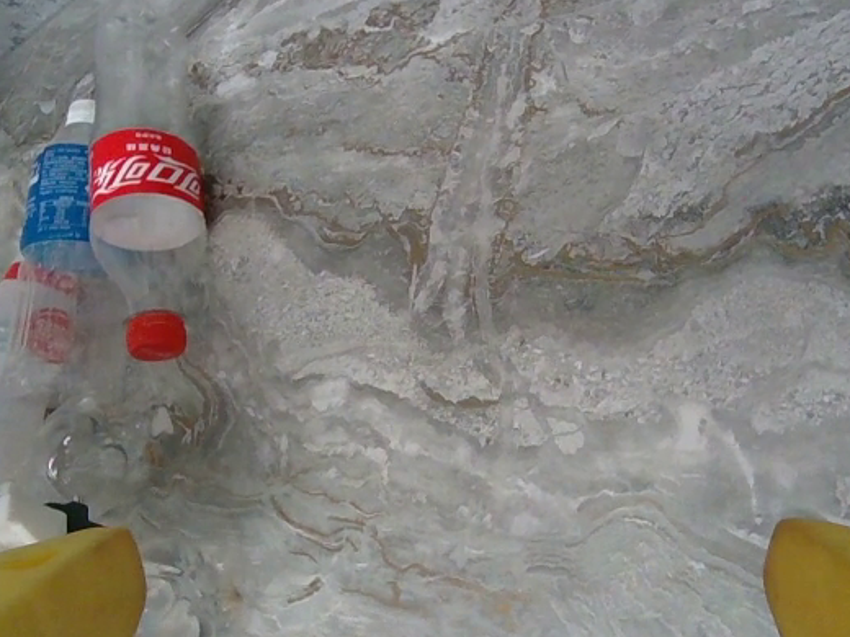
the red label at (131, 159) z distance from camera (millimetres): 356
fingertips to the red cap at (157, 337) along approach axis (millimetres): 231
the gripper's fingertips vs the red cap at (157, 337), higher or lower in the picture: lower
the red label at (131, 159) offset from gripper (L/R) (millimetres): 178 to the left
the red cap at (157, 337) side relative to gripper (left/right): left
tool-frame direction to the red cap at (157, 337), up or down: down
